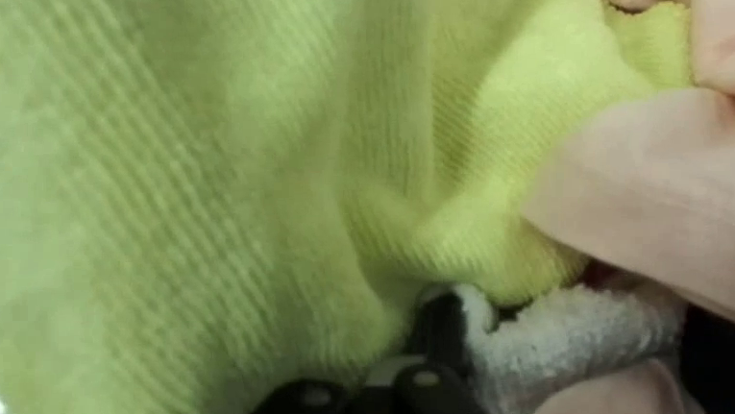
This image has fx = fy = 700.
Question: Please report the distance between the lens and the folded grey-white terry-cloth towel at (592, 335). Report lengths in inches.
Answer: 5.1 inches

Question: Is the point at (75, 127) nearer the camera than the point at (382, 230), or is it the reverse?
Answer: The point at (75, 127)

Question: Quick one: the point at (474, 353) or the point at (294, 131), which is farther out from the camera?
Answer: The point at (474, 353)

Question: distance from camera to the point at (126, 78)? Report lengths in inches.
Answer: 3.4 inches

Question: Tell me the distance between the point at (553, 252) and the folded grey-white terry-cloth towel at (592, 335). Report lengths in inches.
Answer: 0.7 inches

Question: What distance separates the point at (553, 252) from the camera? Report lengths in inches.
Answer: 5.4 inches

